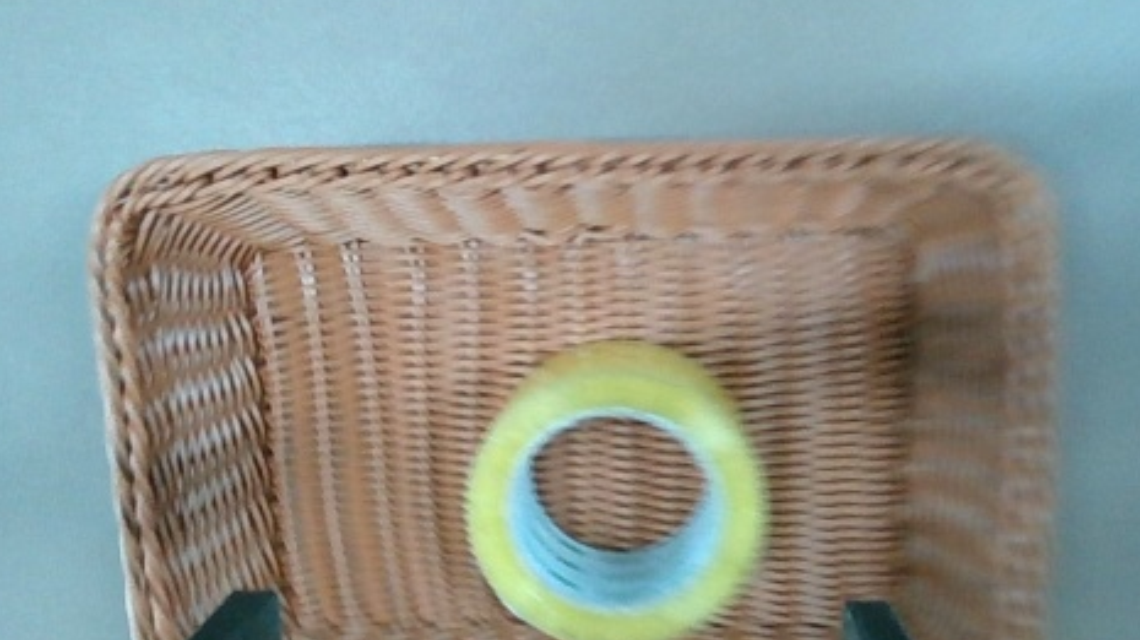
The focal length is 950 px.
Prompt: Width across the tape, please. Measure in mm. Format: JSON
Response: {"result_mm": 113}

Prompt: What's the distance between the tape at (x=584, y=594) and the basket at (x=324, y=320), in mm? Format: JSON
Response: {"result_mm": 156}

